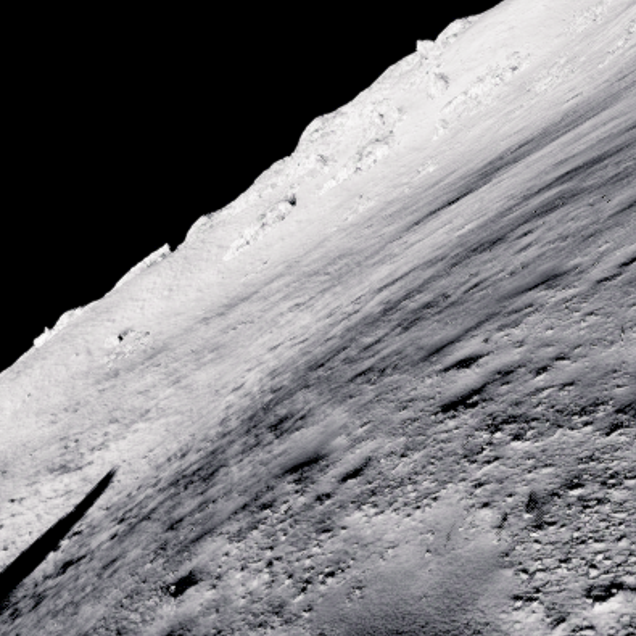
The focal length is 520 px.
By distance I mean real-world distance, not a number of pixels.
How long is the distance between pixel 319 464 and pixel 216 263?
69.0 meters

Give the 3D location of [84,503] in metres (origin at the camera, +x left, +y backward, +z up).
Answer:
(13.33, -29.74, -10.71)

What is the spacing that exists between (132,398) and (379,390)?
134 feet

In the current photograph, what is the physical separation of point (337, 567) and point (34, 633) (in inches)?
328

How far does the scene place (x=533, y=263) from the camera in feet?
28.4

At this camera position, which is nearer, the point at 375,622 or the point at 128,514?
the point at 375,622

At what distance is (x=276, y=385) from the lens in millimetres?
16584

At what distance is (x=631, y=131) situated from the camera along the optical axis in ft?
46.8

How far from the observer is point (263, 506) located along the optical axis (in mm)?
6131

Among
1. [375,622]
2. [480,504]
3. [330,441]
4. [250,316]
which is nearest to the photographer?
[375,622]

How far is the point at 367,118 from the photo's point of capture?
76.8 meters

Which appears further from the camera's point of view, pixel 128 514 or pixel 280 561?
pixel 128 514

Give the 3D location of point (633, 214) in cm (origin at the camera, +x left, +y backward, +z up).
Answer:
(-461, -737, 149)

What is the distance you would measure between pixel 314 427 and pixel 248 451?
2.66m

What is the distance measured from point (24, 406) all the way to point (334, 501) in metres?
71.0

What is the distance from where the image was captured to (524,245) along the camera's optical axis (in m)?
10.1

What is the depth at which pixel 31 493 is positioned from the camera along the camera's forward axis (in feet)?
124

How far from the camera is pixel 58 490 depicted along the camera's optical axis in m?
35.2

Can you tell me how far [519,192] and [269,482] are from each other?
13847 mm

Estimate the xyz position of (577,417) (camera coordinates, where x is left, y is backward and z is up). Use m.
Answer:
(-1.96, -3.75, -0.76)

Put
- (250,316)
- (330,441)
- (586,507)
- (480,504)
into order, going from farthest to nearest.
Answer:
(250,316), (330,441), (480,504), (586,507)

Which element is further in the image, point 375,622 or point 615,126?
point 615,126

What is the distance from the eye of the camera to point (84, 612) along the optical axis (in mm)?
7574
